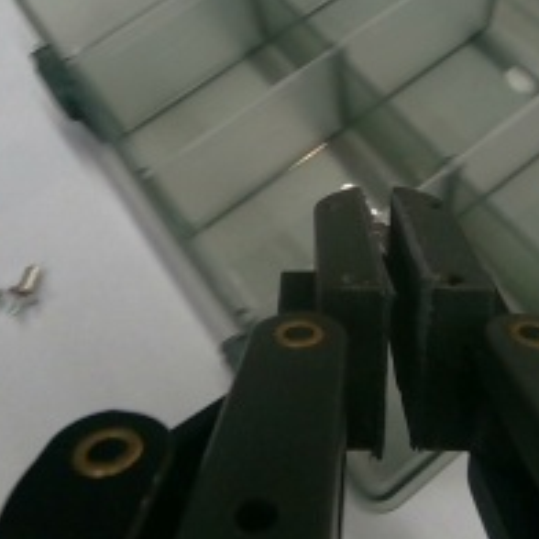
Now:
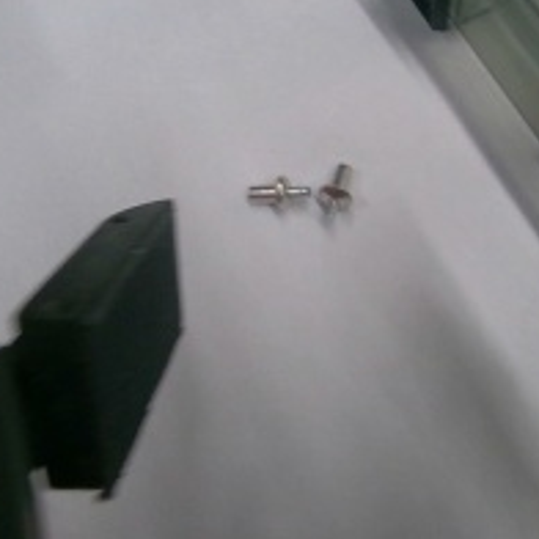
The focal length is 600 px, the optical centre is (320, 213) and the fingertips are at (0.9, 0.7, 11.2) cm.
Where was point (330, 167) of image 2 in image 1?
[21, 269]
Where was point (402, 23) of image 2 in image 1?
[84, 139]
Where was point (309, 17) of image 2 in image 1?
[12, 144]
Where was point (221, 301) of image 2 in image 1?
out of view
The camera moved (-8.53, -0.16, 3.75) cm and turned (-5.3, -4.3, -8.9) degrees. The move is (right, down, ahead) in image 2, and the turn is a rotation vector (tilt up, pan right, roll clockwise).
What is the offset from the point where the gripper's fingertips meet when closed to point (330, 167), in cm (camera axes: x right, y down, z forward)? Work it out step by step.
In image 1: (21, 269)
Lens distortion: small
Without the rotation = (21, 269) rotated by (5.3, 4.3, 8.9) degrees = (75, 171)
Parallax in x = 75 − 330 = -255 px
Pixels from centre = 75 − 320 = -245 px
Depth = (focal length × move right − pixels from centre × move ahead) ÷ parallax = (600 × (-8.53) − (-245) × 3.75) ÷ (-255) = (-5118 − (-918.75)) ÷ (-255) = -4199.25 ÷ (-255) = 16.5 cm
Right of the camera = (x − centre x) × depth ÷ focal length = (330 − 320) × 16.5 ÷ 600 = 0.3 cm
Down from the camera = (y − centre y) × depth ÷ focal length = (167 − 213) × 16.5 ÷ 600 = -1.3 cm
Offset = (right, down, depth) − fingertips = (0.3, -1.3, 16.5) − (0.9, 0.7, 11.2) = (-0.6, -2.0, 5.3) cm
Between the fingers? no
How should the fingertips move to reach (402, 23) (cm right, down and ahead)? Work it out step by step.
In image 1: (84, 139)
Lens distortion: small
Without the rotation = (84, 139) rotated by (5.3, 4.3, 8.9) degrees = (149, 52)
Parallax in x = 149 − 402 = -253 px
Pixels from centre = 149 − 320 = -171 px
Depth = (focal length × move right − pixels from centre × move ahead) ÷ parallax = (600 × (-8.53) − (-171) × 3.75) ÷ (-253) = (-5118 − (-641.25)) ÷ (-253) = -4476.75 ÷ (-253) = 17.7 cm
Right of the camera = (x − centre x) × depth ÷ focal length = (402 − 320) × 17.7 ÷ 600 = 2.4 cm
Down from the camera = (y − centre y) × depth ÷ focal length = (23 − 213) × 17.7 ÷ 600 = -5.6 cm
Offset = (right, down, depth) − fingertips = (2.4, -5.6, 17.7) − (0.9, 0.7, 11.2) = (1.5, -6.3, 6.5) cm
Between the fingers? no
